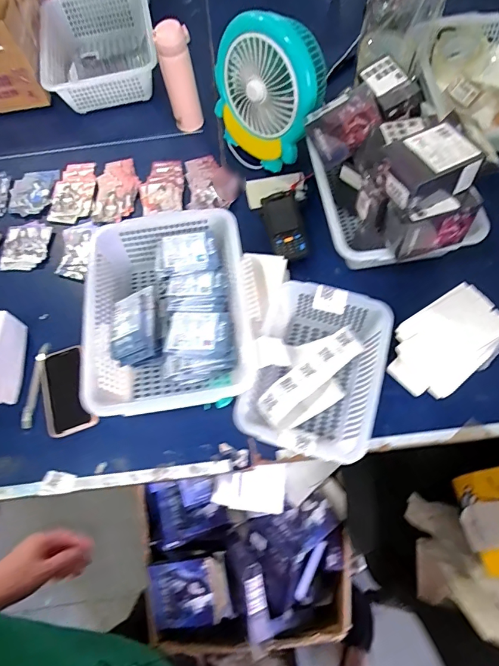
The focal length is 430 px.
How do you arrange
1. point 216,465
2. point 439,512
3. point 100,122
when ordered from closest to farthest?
point 216,465 → point 439,512 → point 100,122

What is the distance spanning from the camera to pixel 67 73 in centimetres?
107.0

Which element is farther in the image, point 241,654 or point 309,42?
point 241,654

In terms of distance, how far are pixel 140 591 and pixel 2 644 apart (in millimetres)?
1291

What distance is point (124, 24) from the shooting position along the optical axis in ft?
3.883

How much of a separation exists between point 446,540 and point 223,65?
1105mm

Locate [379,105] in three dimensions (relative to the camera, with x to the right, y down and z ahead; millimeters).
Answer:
(232, -406, 743)

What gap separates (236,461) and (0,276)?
25.02 inches

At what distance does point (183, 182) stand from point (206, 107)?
7.67 inches

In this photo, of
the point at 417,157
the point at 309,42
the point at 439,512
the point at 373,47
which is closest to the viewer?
the point at 417,157

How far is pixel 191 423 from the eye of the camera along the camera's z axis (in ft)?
2.443

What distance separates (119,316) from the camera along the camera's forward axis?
0.750 metres

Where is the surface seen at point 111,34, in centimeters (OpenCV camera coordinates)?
(-40.4, -87.2, 120.9)

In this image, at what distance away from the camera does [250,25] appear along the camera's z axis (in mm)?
780

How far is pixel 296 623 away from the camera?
2.569 feet

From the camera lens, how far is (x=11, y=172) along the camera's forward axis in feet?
3.475

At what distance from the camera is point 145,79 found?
3.266 feet

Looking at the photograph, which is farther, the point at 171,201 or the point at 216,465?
the point at 171,201

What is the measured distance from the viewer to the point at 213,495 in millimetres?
796

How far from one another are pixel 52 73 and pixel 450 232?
1.042m

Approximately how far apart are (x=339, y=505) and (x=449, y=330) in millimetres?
369

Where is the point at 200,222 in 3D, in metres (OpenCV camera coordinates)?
(-0.093, -0.207, 0.789)

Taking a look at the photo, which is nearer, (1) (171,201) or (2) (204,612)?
(2) (204,612)
